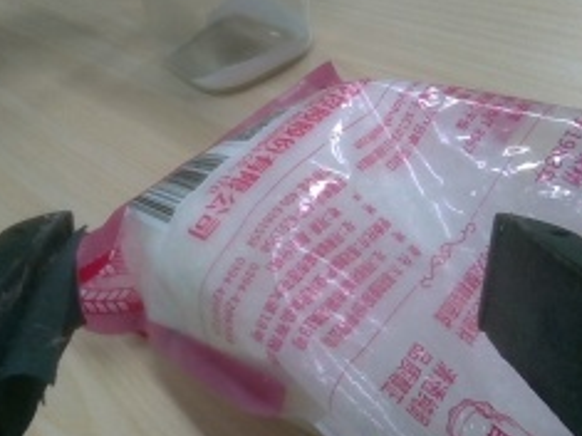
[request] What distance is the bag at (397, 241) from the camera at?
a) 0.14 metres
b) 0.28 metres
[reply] a
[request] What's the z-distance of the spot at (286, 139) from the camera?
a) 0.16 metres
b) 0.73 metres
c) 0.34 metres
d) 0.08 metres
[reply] a
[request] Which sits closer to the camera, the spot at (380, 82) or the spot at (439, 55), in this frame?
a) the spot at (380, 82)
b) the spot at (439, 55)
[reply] a
